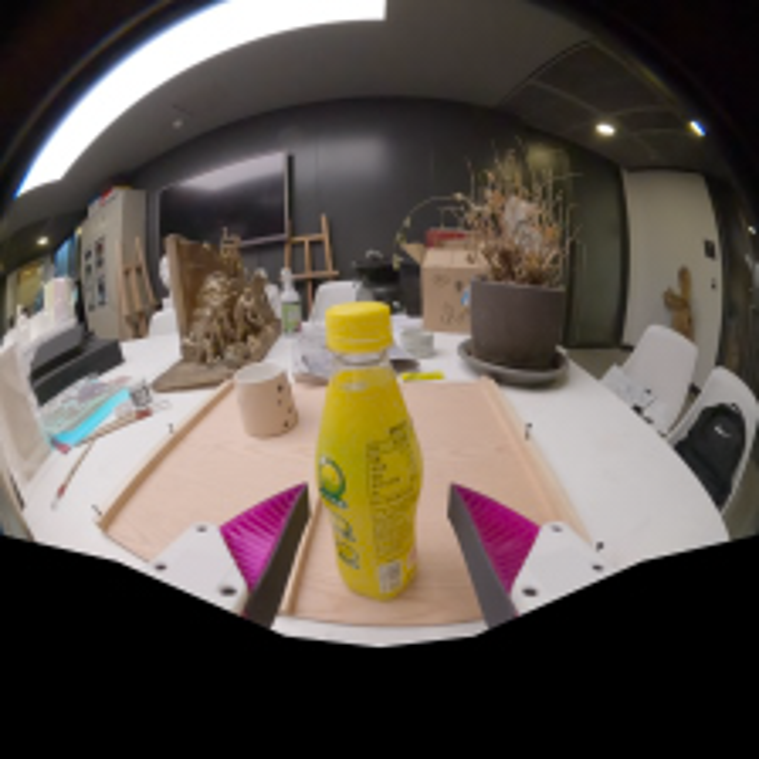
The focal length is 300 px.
The bottle seen at (367, 448) has a width of 0.052 m.
distance from the wooden board seen at (469, 435) to the bottle seen at (367, 448) is roughly 0.314 m
From the camera's viewpoint, the farther of the bottle seen at (367, 448) and the wooden board seen at (469, 435) is the wooden board.
